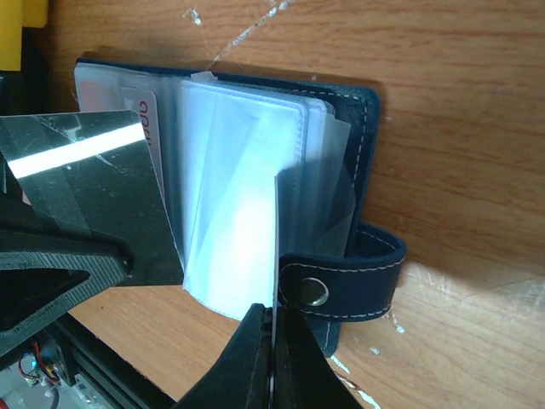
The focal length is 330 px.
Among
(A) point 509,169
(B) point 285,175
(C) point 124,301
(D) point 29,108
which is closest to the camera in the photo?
(A) point 509,169

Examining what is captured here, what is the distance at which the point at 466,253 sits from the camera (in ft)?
0.31

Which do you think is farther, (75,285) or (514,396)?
(75,285)

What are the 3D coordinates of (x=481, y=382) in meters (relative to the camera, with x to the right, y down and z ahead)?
(0.065, 0.056, 0.102)

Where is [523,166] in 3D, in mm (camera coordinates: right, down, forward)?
(61, -9, 80)

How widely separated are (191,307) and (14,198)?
10.2 centimetres

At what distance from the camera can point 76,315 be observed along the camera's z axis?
1.018ft

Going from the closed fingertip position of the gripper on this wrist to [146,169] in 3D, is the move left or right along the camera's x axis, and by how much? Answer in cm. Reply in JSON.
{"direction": "left", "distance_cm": 5.1}

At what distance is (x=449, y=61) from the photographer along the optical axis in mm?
82

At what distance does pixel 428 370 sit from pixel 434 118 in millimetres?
83

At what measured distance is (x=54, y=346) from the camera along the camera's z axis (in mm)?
360

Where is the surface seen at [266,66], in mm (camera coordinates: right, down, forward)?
(-2, -46, 112)

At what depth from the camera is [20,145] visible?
0.378ft

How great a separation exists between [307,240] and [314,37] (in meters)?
0.06

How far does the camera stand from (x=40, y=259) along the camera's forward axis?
0.13 meters

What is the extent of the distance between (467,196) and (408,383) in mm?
73

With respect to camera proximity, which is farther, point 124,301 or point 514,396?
point 124,301

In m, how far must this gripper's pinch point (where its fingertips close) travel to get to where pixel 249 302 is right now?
0.04

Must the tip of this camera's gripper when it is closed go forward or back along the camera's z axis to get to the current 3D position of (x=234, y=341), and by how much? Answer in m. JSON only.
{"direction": "back", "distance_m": 0.025}

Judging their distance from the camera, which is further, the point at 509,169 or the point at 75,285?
the point at 75,285

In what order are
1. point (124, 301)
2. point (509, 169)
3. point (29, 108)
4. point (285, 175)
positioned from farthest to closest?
point (124, 301)
point (29, 108)
point (285, 175)
point (509, 169)

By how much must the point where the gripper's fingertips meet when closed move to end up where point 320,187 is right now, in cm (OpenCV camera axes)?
(1.4, -3.7, 0.9)

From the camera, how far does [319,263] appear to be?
0.08 meters

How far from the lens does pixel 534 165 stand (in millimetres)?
78

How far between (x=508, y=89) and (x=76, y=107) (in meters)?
0.21

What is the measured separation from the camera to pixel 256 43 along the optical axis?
11.1 cm

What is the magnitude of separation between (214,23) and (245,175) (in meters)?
0.06
